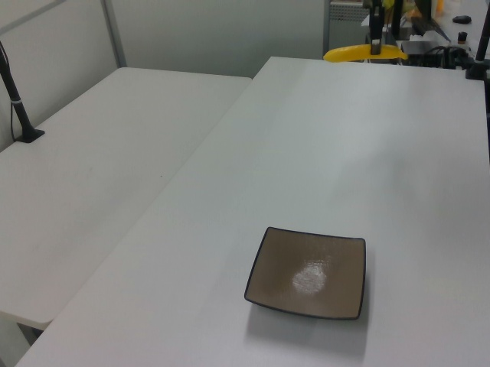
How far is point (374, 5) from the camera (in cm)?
107.7
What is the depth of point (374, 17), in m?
1.063
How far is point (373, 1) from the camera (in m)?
1.074
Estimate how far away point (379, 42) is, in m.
1.124
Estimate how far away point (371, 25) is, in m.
1.076
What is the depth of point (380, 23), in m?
1.067
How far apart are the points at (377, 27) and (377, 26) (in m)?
0.002
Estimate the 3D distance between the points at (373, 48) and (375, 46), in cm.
0.7
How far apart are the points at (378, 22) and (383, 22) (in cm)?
4.1
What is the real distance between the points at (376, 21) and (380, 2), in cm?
4.5
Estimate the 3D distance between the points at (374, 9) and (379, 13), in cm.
1.5
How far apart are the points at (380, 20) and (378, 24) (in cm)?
1.2
